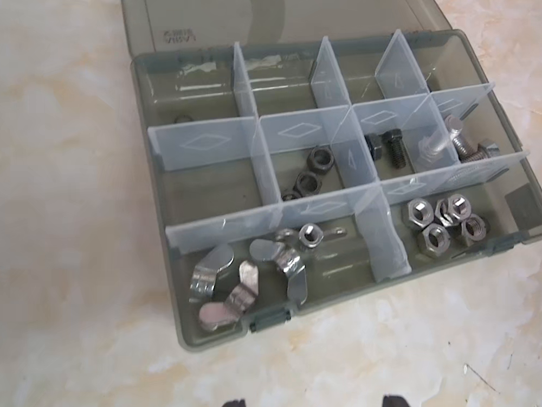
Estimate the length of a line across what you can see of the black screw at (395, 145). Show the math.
Real size ≈ 3.3 cm
Edges: (389, 130), (404, 166)
Apparent size = √((404 − 389)² + (166 − 130)²) = 39 px
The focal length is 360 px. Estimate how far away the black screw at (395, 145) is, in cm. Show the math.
Depth = focal length × real size / apparent size = 360 × 3.3 / 39 = 30.5 cm
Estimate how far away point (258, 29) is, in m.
0.351
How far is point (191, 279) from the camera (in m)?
0.247
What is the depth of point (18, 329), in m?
0.230
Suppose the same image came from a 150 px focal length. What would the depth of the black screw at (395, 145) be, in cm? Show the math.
Depth = focal length × real size / apparent size = 150 × 3.3 / 39 = 12.7 cm
